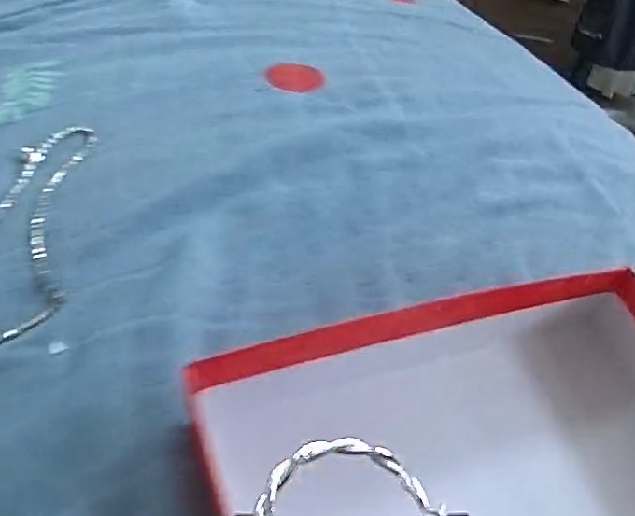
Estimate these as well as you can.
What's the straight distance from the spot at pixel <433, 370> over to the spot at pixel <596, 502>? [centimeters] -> About 8.9 cm.
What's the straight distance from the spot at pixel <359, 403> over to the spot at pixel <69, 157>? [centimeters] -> About 22.9 cm.
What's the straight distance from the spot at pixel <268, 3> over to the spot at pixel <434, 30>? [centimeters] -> About 17.1 cm.
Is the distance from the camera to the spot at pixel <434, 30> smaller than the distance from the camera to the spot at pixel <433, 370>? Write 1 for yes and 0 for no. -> 0
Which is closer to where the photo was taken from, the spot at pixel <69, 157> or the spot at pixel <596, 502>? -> The spot at pixel <596, 502>.
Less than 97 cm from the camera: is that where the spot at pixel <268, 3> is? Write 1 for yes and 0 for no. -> 1
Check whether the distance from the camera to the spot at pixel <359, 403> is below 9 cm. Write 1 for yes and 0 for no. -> 0
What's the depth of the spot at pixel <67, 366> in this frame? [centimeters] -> About 21.3 cm.
